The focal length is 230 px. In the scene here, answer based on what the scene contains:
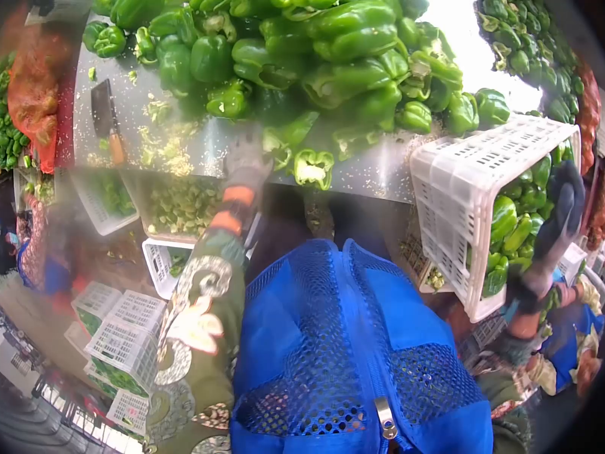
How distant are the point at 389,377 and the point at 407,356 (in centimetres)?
6.1

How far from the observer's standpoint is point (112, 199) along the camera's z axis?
0.815 meters

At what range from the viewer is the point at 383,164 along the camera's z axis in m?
0.517

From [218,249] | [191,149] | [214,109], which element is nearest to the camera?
[218,249]

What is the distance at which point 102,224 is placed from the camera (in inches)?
33.28

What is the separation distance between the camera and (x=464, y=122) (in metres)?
0.411

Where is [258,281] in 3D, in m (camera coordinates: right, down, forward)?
(-0.075, 0.096, 0.391)

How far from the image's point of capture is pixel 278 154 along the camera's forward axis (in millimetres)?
470

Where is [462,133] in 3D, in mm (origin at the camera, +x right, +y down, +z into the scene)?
(407, -223, 445)

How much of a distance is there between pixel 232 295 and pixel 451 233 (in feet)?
1.452

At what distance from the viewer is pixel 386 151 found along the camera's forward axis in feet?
1.647

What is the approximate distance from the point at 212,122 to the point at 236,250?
303mm

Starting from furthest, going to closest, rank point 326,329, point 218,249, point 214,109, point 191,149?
point 191,149, point 214,109, point 218,249, point 326,329

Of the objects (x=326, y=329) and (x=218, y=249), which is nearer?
(x=326, y=329)

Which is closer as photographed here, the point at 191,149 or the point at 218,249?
the point at 218,249

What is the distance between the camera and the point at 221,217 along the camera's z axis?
34.2cm

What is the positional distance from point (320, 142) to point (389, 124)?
0.171 metres

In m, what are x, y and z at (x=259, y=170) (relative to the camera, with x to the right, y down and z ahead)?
(-0.077, -0.103, 0.408)

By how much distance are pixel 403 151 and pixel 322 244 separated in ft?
1.131

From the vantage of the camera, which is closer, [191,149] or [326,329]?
[326,329]

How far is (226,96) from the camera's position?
0.379 meters

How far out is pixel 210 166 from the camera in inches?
19.53

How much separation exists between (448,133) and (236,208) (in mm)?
548
